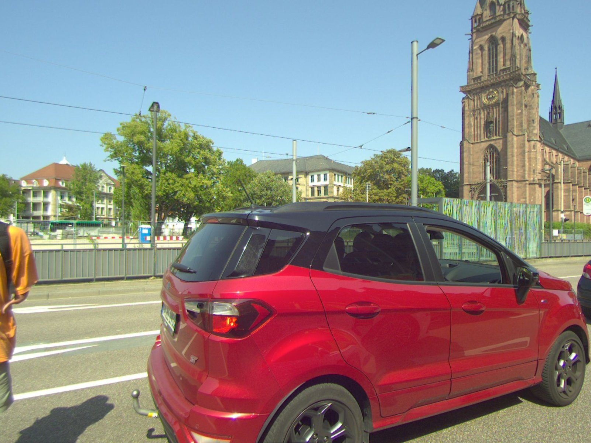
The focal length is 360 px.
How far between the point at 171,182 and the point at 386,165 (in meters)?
43.5

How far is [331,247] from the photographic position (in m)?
2.09

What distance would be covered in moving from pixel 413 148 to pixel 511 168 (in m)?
71.2

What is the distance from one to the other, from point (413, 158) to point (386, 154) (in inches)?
2639

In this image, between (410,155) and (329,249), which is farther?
(410,155)

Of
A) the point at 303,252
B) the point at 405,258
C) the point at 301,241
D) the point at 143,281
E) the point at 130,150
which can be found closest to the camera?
the point at 301,241

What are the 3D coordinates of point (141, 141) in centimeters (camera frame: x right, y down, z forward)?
(-2411, -1197, 5707)

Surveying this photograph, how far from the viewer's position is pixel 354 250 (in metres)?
3.49

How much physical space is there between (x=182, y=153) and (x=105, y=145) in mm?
11287

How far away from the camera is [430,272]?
139 inches

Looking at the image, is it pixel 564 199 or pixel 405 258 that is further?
pixel 564 199

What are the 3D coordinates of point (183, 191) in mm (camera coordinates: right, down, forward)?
(-17825, -4653, 58028)

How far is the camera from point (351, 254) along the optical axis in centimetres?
334

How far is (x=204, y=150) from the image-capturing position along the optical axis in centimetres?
6294

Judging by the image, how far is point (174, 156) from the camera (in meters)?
60.4

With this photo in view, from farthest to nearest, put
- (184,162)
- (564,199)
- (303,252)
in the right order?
(564,199), (184,162), (303,252)

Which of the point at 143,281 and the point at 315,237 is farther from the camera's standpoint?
the point at 143,281

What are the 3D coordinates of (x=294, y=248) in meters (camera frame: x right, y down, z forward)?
(-0.01, 0.15, 2.08)

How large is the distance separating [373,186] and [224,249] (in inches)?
3049

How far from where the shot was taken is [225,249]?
1.94m

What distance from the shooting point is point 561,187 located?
3018 inches

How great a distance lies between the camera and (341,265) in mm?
3367

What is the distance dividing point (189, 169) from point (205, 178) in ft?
11.0
